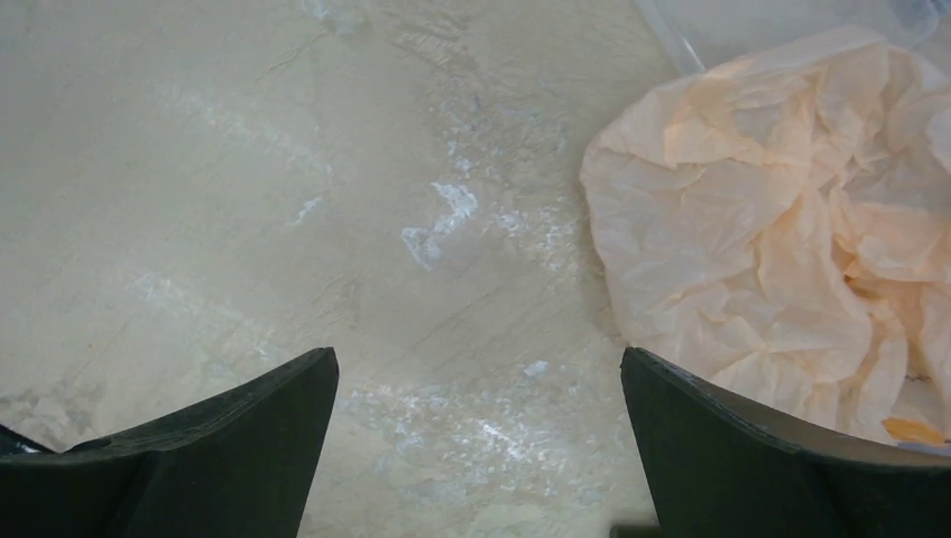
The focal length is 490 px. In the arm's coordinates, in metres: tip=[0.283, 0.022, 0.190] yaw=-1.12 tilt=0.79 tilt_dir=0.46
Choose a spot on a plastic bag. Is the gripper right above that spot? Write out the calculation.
Plastic bag: pixel (767, 182)
Going straight down, the gripper lands at: (481, 308)
Offset right in the picture ≈ 0.172 m
Offset up in the picture ≈ 0.079 m
Picture right, in the arm's axes = (cos(yaw), sin(yaw)) = (cos(-1.12), sin(-1.12)) = (0.436, -0.900)
Picture up, in the arm's axes = (-sin(yaw), cos(yaw)) = (0.900, 0.436)
Move = offset right * picture right + offset up * picture up = 0.172 * (0.436, -0.900) + 0.079 * (0.900, 0.436) = (0.146, -0.120) m
New position = tip + move = (0.283, 0.022) + (0.146, -0.120) = (0.429, -0.098) m
Length of the move = sqrt(0.146^2 + (-0.120)^2) = 0.189 m
Lined up (within 0.02 m)? 0.189 >= 0.02, so no
